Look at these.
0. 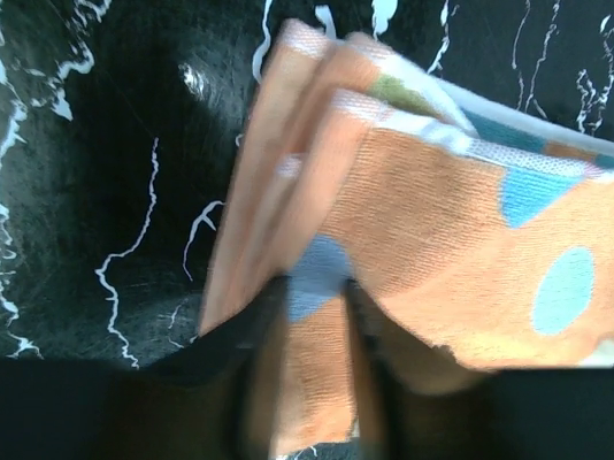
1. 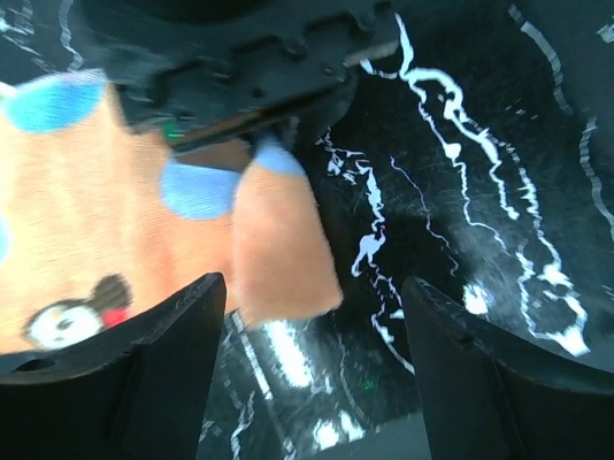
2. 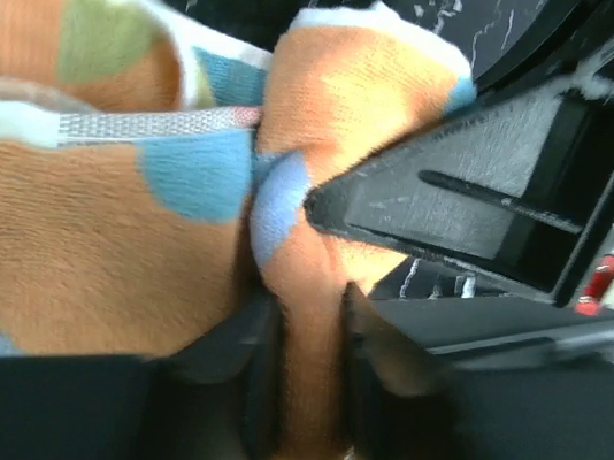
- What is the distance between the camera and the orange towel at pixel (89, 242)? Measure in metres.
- 0.104 m
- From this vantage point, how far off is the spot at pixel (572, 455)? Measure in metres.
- 0.029 m
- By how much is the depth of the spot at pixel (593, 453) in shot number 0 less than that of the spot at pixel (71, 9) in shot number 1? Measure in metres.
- 0.218 m
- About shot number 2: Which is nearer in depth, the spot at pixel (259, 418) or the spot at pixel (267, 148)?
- The spot at pixel (259, 418)
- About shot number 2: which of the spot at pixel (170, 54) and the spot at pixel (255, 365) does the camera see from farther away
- The spot at pixel (170, 54)
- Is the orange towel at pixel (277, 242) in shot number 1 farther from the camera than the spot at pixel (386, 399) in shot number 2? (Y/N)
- Y
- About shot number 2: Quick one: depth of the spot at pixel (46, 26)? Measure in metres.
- 0.106 m
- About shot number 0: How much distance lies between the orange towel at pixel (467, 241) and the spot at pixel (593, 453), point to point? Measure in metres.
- 0.128 m
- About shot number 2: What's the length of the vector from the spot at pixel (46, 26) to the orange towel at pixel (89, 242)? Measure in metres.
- 0.052 m
